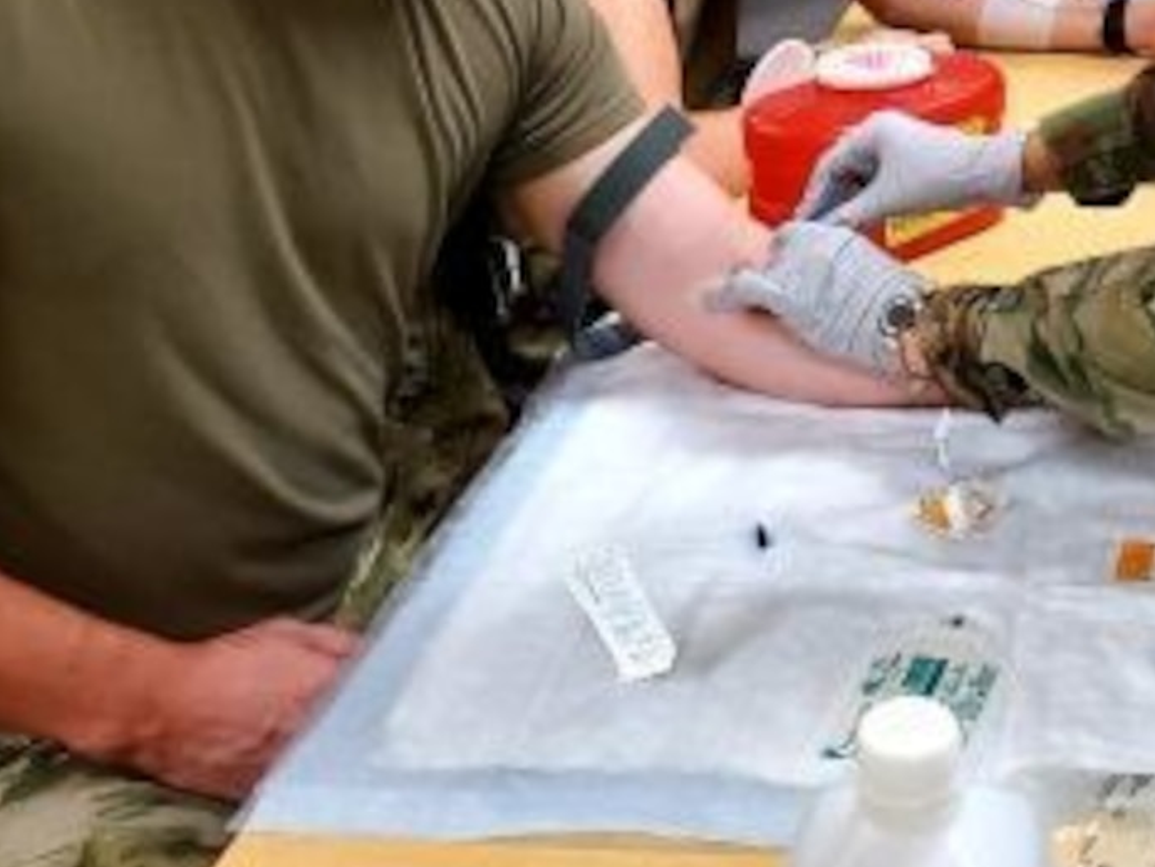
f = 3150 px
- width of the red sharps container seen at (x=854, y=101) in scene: 0.6 feet
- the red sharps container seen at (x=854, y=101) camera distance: 7.2 feet
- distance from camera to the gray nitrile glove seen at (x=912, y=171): 6.7 feet
